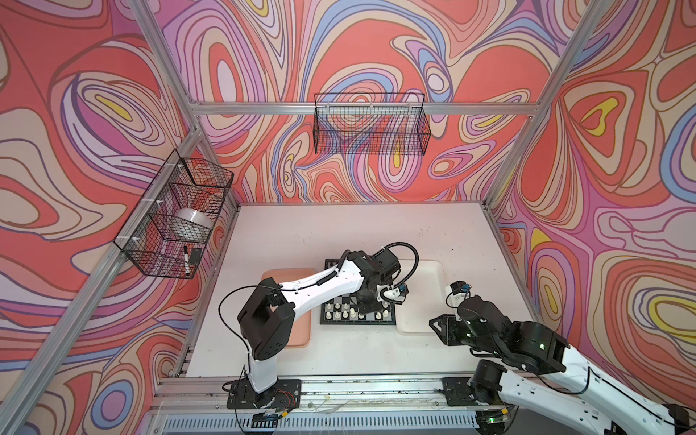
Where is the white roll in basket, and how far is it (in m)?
(190, 224), 0.711 m
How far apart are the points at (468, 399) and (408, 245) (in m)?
0.46
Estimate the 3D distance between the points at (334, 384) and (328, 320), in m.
0.18
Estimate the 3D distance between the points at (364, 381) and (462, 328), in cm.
35.4
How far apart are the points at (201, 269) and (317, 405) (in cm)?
63.7
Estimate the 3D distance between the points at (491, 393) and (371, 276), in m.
0.42
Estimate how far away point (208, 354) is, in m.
0.82
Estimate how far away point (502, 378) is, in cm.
64.3
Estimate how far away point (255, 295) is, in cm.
49.1
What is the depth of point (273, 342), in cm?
46.9
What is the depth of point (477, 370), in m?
0.69
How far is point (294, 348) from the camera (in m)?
0.83
